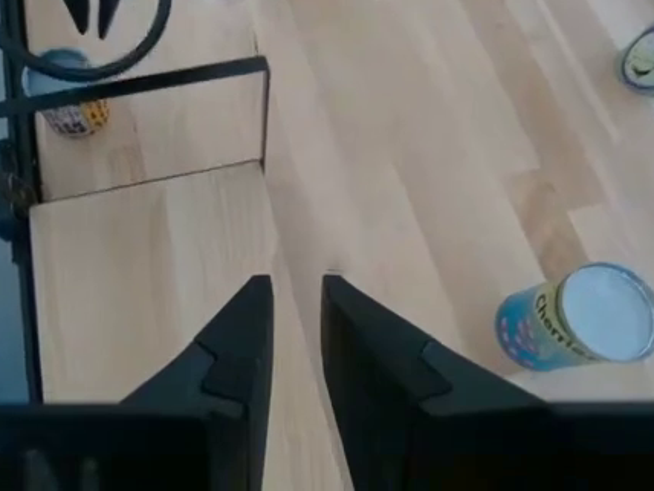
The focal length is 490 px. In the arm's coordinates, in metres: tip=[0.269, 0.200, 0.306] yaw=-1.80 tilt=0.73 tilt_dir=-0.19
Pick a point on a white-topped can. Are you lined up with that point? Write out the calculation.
White-topped can: at (578, 315)
Going straight down, the gripper lands at: (286, 376)
Error right in the picture ≈ 0.198 m
Error up in the picture ≈ 0.034 m
Picture right, in the arm's axes = (cos(yaw), sin(yaw)) = (cos(-1.80), sin(-1.80)) = (-0.227, -0.974)
Picture up, in the arm's axes = (-sin(yaw), cos(yaw)) = (0.974, -0.227)
Move = error right × picture right + error up × picture up = 0.198 × (-0.227, -0.974) + 0.034 × (0.974, -0.227) = (-0.012, -0.201) m
New position = tip + move = (0.269, 0.200) + (-0.012, -0.201) = (0.257, -0.001) m
Distance to move = √((-0.012)² + (-0.201)²) = 0.201 m
Lined up (within 0.02 m)? 0.201 ≥ 0.02, so no
